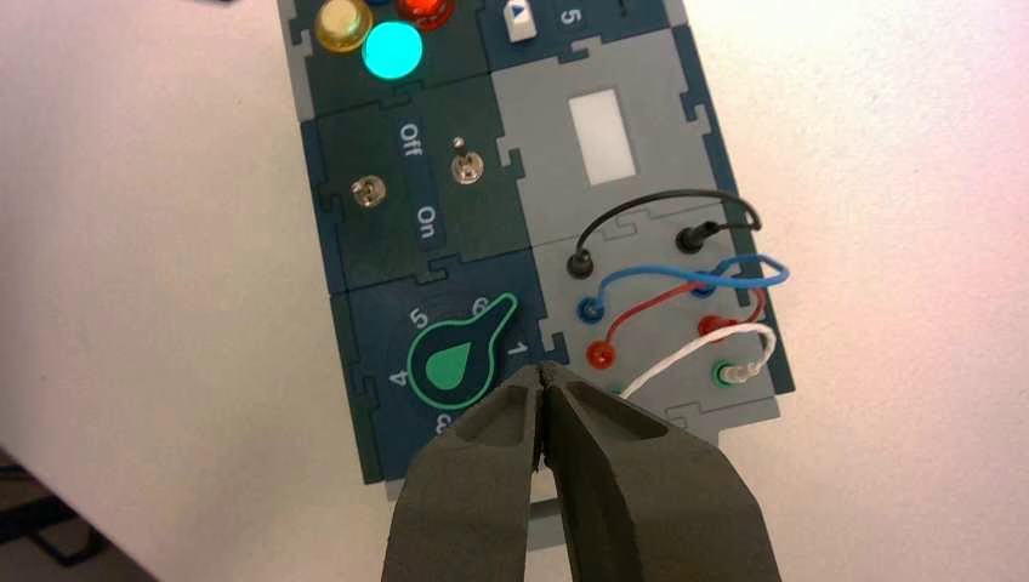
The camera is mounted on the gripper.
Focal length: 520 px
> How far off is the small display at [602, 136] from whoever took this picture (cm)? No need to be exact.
The camera is 27 cm from the small display at [602, 136].
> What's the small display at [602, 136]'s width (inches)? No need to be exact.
It's about 1 in across.
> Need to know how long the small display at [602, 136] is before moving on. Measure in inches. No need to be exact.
Looks like 2 in.
